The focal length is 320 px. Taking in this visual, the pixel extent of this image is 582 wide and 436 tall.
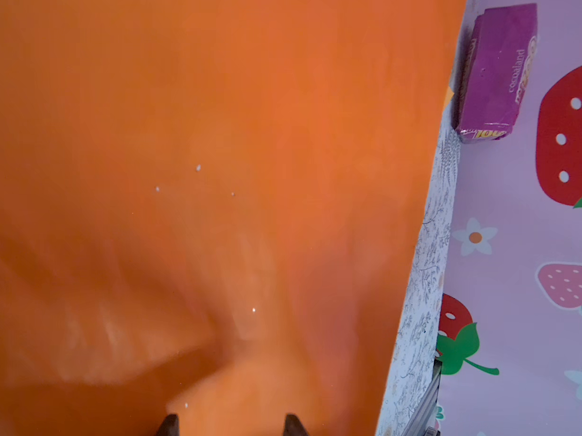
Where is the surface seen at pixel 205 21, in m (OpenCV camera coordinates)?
(-0.024, -0.049, 0.087)

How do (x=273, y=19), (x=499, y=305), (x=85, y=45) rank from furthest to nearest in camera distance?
1. (x=499, y=305)
2. (x=273, y=19)
3. (x=85, y=45)

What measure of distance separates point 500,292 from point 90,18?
67.4 cm

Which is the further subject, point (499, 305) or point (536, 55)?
point (499, 305)

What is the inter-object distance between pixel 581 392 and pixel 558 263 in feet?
0.621

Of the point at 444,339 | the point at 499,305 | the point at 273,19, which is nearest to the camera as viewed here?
the point at 273,19

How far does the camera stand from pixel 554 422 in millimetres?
572

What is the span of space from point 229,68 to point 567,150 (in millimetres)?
600

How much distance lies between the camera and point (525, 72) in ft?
1.483

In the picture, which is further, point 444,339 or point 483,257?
point 444,339

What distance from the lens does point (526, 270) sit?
57.5cm

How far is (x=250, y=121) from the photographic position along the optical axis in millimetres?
100

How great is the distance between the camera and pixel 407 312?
42.2cm

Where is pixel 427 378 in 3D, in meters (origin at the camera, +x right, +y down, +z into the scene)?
(0.229, 0.262, 0.578)

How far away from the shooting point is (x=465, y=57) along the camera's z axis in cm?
49.0

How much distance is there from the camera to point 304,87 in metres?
0.115

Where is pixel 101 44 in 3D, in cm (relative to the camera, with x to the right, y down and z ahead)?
(-4.3, -3.7, 6.8)

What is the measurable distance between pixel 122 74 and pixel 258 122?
4.2cm

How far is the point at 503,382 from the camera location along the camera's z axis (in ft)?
1.988

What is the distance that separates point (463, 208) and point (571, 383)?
293 mm

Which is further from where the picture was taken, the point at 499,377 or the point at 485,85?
the point at 499,377

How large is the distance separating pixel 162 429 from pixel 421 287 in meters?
0.440

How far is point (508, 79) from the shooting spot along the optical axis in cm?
44.9
